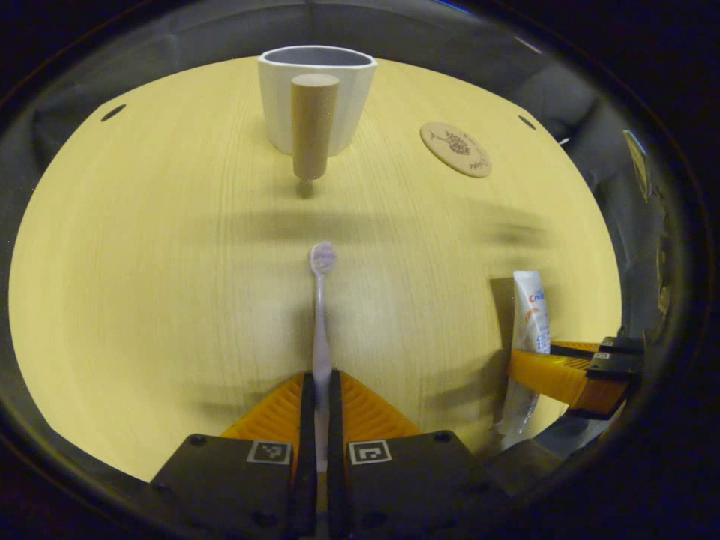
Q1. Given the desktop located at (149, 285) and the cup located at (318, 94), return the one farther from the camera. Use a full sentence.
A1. Measured from the camera, the farther of the desktop located at (149, 285) and the cup located at (318, 94) is the desktop.

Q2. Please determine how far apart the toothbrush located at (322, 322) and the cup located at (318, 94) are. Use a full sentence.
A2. Going straight from the toothbrush located at (322, 322) to the cup located at (318, 94) covers 14.2 centimetres.

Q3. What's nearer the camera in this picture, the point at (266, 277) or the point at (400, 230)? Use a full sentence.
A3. Of the point at (266, 277) and the point at (400, 230), the shallower in depth is the point at (266, 277).

